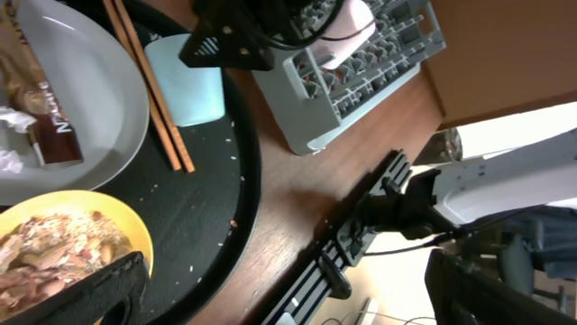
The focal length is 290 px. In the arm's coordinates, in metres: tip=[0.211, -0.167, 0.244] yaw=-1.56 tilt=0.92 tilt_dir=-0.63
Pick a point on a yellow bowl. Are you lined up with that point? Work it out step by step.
Yellow bowl: pixel (54, 262)
Where the gripper would land if lowered straight down: (135, 244)
Error right in the picture ≈ -0.056 m
Error up in the picture ≈ -0.013 m
Picture right, in the arm's axes = (cos(yaw), sin(yaw)) = (cos(-1.56), sin(-1.56)) = (0.011, -1.000)
Picture up, in the arm's axes = (-sin(yaw), cos(yaw)) = (1.000, 0.011)
Move = error right × picture right + error up × picture up = -0.056 × (0.011, -1.000) + (-0.013) × (1.000, 0.011) = (-0.014, 0.056) m
Target = tip + move = (0.211, -0.167) + (-0.014, 0.056) = (0.197, -0.111) m
Length of the move = √((-0.014)² + 0.056²) = 0.058 m
Lined up (within 0.02 m)? 0.058 ≥ 0.02, so no
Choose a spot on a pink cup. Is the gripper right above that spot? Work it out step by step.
Pink cup: pixel (347, 22)
Where the gripper would land if lowered straight down: (135, 244)
Error right in the picture ≈ 0.212 m
Error up in the picture ≈ 0.294 m
Picture right, in the arm's axes = (cos(yaw), sin(yaw)) = (cos(-1.56), sin(-1.56)) = (0.011, -1.000)
Picture up, in the arm's axes = (-sin(yaw), cos(yaw)) = (1.000, 0.011)
Move = error right × picture right + error up × picture up = 0.212 × (0.011, -1.000) + 0.294 × (1.000, 0.011) = (0.296, -0.209) m
Target = tip + move = (0.211, -0.167) + (0.296, -0.209) = (0.507, -0.376) m
Length of the move = √(0.296² + (-0.209)²) = 0.362 m
Lined up (within 0.02 m)? 0.362 ≥ 0.02, so no
